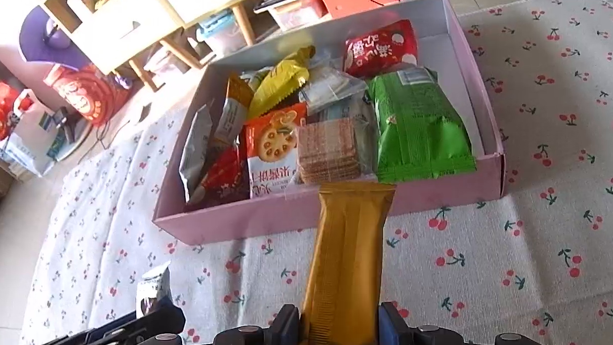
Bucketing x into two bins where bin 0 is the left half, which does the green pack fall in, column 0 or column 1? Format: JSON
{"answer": "column 1"}
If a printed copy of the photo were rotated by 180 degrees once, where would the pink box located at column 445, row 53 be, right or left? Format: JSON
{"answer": "left"}
